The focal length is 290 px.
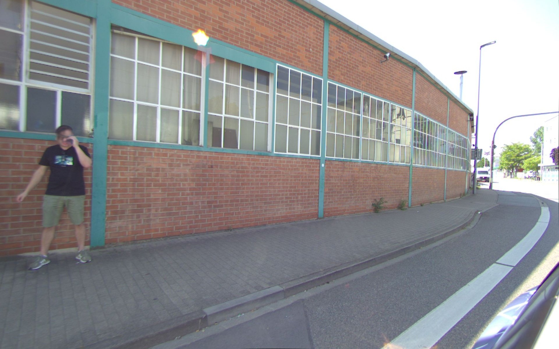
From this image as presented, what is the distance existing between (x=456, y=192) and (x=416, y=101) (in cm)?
781

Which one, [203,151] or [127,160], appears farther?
[203,151]

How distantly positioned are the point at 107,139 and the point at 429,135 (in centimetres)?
1204

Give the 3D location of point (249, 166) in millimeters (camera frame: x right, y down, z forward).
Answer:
(-555, -93, 6068)

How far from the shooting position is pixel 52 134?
12.1ft

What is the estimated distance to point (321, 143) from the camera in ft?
24.4

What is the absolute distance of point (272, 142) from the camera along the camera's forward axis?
6.45 m

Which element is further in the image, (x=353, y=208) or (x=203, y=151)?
(x=353, y=208)

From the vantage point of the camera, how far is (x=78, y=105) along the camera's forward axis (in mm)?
4703

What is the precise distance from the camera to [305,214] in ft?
23.5

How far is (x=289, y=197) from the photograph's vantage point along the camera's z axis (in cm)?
681

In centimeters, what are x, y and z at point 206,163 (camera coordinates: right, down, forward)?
(-129, -15, 542)

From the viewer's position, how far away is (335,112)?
29.3ft

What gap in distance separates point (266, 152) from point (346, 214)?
3.30 metres

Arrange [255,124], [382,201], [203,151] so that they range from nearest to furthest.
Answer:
[203,151] → [255,124] → [382,201]

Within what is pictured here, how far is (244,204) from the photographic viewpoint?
6000 millimetres

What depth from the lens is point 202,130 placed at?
217 inches

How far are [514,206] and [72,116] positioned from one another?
55.6 feet

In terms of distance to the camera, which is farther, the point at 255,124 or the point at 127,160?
the point at 255,124

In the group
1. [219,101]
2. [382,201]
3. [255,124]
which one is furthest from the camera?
[382,201]

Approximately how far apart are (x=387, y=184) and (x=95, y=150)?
8.38 m

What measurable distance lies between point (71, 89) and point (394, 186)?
30.3ft

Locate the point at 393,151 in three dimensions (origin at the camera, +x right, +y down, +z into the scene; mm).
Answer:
(3982, -649, 9812)
